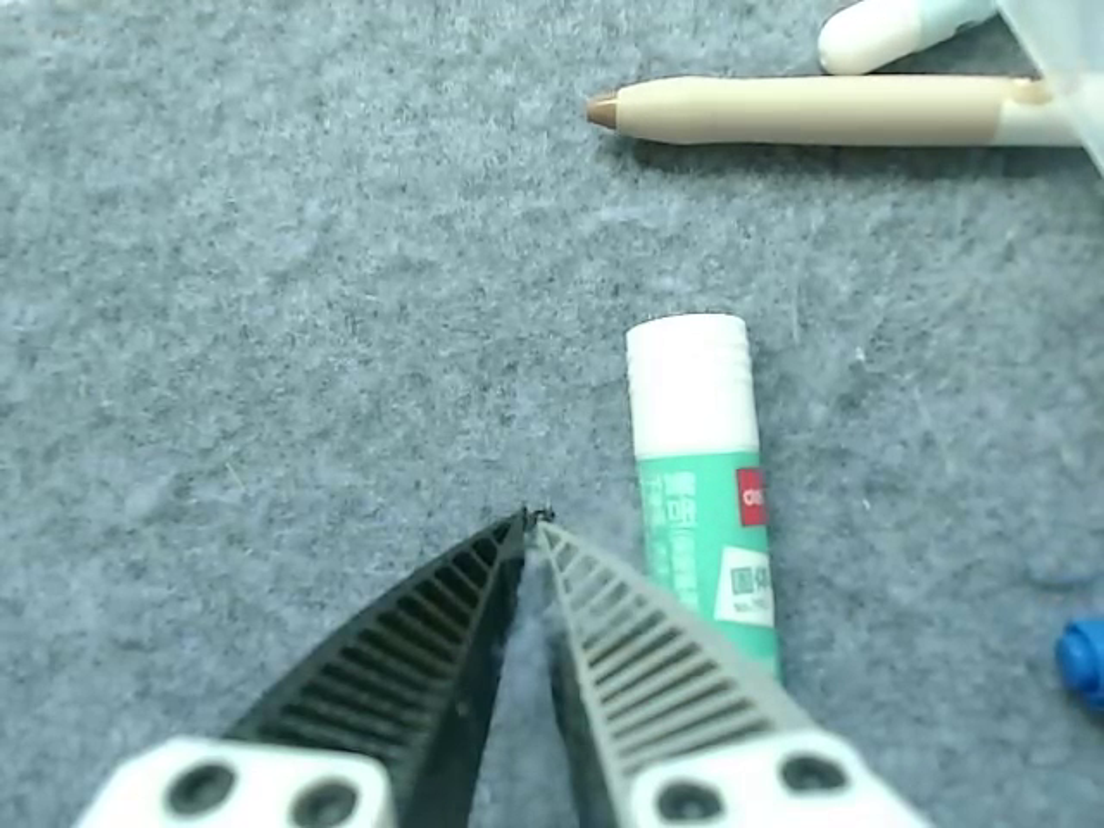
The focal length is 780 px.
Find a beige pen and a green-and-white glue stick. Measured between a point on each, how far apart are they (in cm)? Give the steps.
Beige pen: pixel (811, 107), depth ≈ 13.0 cm
Green-and-white glue stick: pixel (701, 502), depth ≈ 11.6 cm
Offset in the image plane ≈ 6.7 cm
Depth offset = 13.0 − 11.6 = 1.4 cm
Total distance = √(offset in the image plane² + depth offset²) = √(6.7² + 1.4²) = 6.8 cm
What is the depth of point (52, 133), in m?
0.165
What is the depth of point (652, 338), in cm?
12.2
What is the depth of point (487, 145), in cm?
14.8
